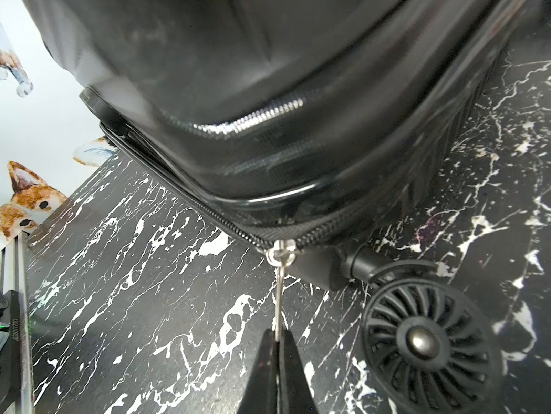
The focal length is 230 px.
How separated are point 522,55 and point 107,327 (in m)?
0.47

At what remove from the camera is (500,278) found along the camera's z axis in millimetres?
130

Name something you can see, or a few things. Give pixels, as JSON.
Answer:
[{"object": "black zip band", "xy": [335, 229]}, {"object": "wheel", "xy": [420, 344]}, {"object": "slider", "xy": [281, 251]}]

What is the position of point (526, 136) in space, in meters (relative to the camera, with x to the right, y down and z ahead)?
(0.187, -0.049, 0.168)

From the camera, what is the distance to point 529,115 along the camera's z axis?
0.17 meters

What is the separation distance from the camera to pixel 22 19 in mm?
408

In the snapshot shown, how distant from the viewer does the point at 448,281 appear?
14.0cm

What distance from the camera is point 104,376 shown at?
0.697 ft

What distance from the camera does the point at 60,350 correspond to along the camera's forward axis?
0.26 m

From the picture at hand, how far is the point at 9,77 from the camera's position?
1.417 ft

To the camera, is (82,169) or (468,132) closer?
(468,132)

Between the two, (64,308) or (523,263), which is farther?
(64,308)

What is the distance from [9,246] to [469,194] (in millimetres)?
782

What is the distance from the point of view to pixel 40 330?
0.962 feet

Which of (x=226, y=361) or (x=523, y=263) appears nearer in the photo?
(x=523, y=263)

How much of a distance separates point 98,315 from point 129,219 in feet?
0.42

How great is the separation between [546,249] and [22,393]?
46.4 cm

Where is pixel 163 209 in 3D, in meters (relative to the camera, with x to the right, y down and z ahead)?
(-0.153, 0.004, 0.322)
